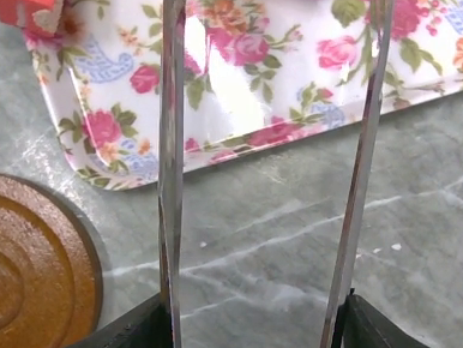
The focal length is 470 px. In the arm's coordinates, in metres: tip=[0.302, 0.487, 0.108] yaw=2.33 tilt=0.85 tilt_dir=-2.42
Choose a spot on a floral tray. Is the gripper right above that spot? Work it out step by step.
Floral tray: at (280, 59)
Spot straight below the gripper: (258, 279)
Error right in the image ≈ 0.010 m
Error up in the image ≈ 0.104 m
Image right, in the arm's axes = (cos(yaw), sin(yaw)) = (cos(2.33), sin(2.33)) = (-0.688, 0.725)
Image up, in the arm's axes = (-sin(yaw), cos(yaw)) = (-0.725, -0.688)
Move = error right × image right + error up × image up = 0.010 × (-0.688, 0.725) + 0.104 × (-0.725, -0.688) = (-0.082, -0.064) m
Goal = tip + move = (0.302, 0.487) + (-0.082, -0.064) = (0.220, 0.423) m
Length of the move = √((-0.082)² + (-0.064)²) = 0.104 m
Lined up (within 0.02 m)? 0.104 ≥ 0.02, so no
